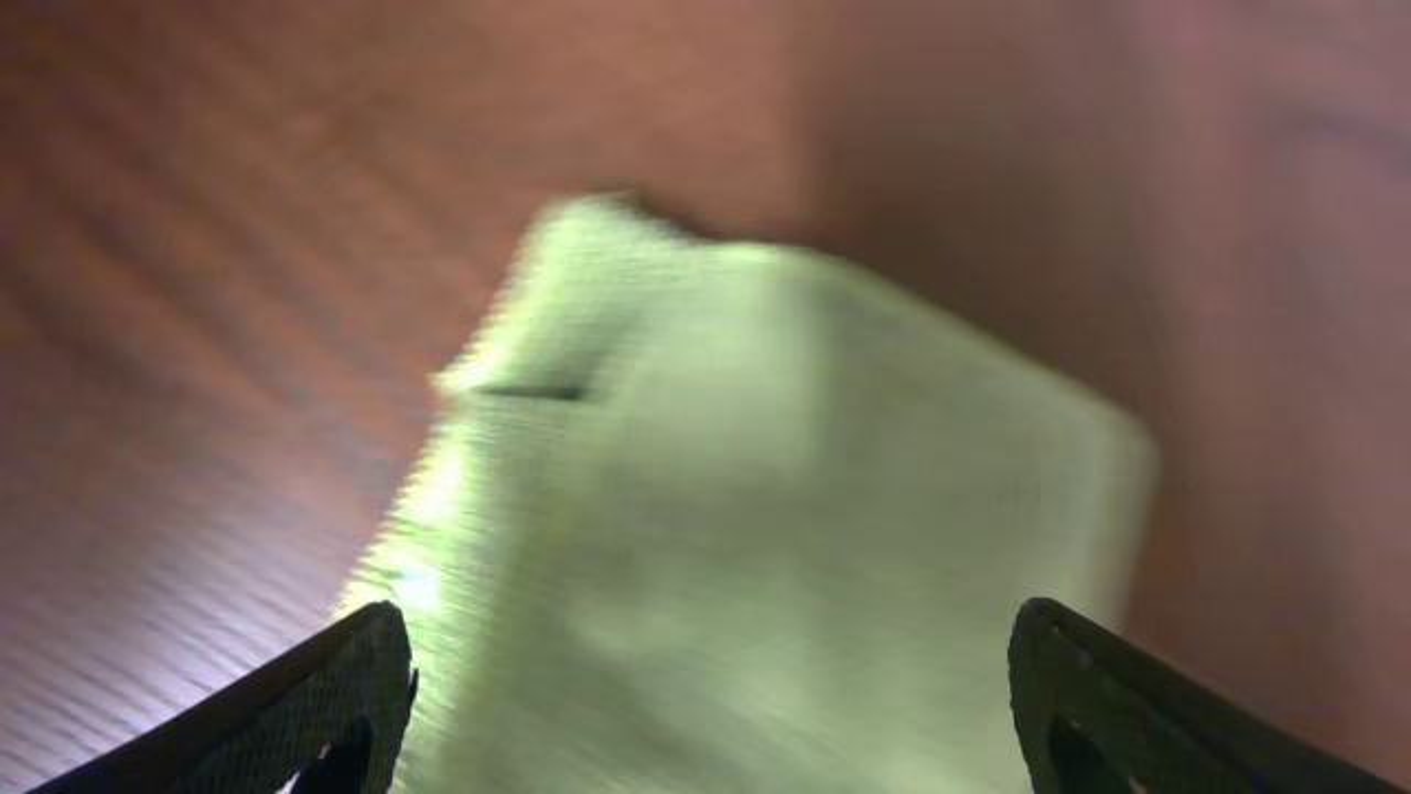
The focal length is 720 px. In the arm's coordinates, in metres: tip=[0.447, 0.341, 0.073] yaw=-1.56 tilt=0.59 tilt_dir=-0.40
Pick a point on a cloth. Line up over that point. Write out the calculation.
Cloth: at (770, 442)
Going straight down, the gripper lands at: (617, 578)
Gap right in the image: about 0.037 m
Gap up in the image: about 0.033 m
Image right, in the arm's axes = (cos(yaw), sin(yaw)) = (cos(-1.56), sin(-1.56)) = (0.011, -1.000)
Image up, in the arm's axes = (-sin(yaw), cos(yaw)) = (1.000, 0.011)
Move = gap right * image right + gap up * image up = 0.037 * (0.011, -1.000) + 0.033 * (1.000, 0.011) = (0.033, -0.037) m
Goal = tip + move = (0.447, 0.341) + (0.033, -0.037) = (0.480, 0.304) m
Distance to move = sqrt(0.033^2 + (-0.037)^2) = 0.050 m
Lined up before the move (within 0.02 m)? 0.050 >= 0.02, so no
